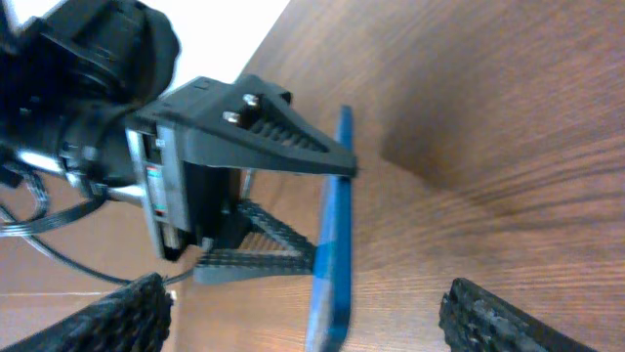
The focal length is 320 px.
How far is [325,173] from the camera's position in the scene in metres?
0.154

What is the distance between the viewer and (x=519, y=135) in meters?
0.182

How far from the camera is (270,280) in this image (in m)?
0.402

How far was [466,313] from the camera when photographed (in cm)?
8.4

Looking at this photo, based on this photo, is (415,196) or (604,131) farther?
(415,196)

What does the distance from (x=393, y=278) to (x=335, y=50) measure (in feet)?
0.866

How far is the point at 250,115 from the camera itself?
0.524 feet

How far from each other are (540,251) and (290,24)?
46.2 cm

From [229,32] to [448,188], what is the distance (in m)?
0.497

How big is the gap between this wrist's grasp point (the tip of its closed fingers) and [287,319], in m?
0.287

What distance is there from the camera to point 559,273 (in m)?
0.154

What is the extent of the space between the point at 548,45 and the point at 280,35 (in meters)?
0.426

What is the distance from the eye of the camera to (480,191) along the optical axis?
7.68 inches

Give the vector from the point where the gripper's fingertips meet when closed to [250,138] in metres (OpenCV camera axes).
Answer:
(-0.026, -0.051, 0.047)

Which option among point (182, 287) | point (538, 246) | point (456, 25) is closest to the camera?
point (538, 246)

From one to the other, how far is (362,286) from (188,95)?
200 millimetres

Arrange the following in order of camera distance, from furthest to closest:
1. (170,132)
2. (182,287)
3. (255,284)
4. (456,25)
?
(182,287) > (255,284) > (456,25) > (170,132)

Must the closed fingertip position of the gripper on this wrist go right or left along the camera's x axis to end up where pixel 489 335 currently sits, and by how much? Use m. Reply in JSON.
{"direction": "right", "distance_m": 0.043}

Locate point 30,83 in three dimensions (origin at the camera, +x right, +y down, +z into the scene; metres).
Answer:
(-0.158, -0.052, 0.178)

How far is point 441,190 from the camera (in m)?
0.219

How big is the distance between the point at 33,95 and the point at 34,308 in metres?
0.840

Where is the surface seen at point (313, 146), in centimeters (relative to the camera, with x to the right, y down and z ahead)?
(0.2, -1.5, 16.3)

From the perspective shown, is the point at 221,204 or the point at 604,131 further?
the point at 221,204

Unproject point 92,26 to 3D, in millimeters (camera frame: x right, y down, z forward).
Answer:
(-136, -93, 197)

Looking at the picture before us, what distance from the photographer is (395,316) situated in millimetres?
230

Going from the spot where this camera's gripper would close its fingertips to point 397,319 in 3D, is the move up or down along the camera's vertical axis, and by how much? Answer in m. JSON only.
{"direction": "down", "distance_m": 0.070}

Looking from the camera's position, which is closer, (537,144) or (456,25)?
(537,144)
